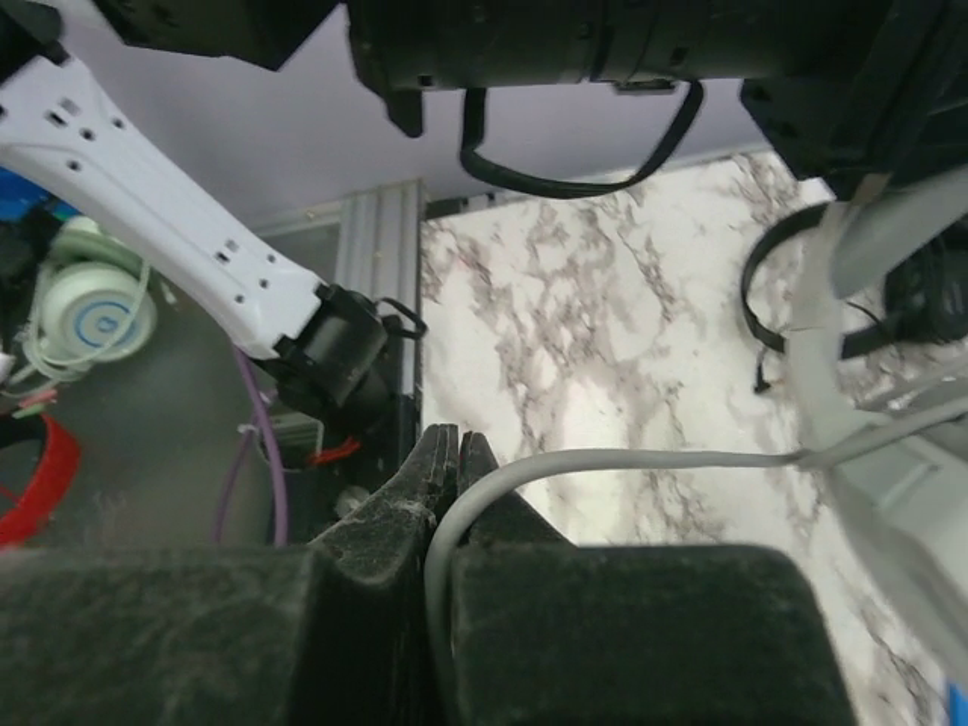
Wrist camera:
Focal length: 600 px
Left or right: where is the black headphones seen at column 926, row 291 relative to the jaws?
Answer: I'm going with right.
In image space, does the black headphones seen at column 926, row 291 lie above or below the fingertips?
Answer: The black headphones seen at column 926, row 291 appears above the fingertips in the photo.
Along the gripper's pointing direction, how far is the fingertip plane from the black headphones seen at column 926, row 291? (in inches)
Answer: I'd say 9.0 inches.
